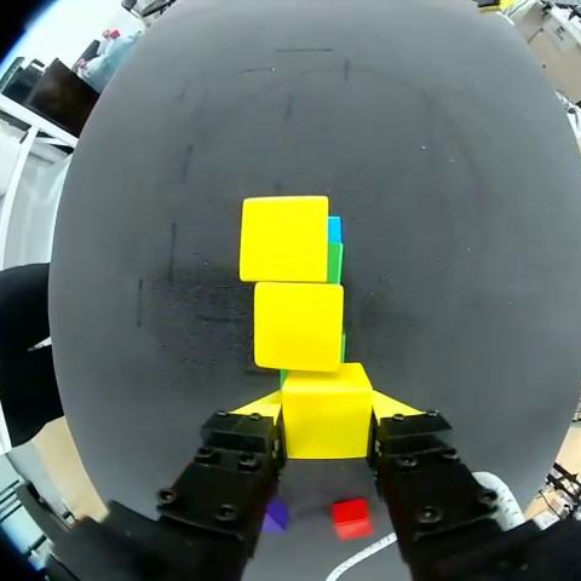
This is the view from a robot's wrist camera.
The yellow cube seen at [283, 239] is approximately 3.0 centimeters in width.
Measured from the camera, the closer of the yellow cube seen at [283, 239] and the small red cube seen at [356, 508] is the yellow cube.
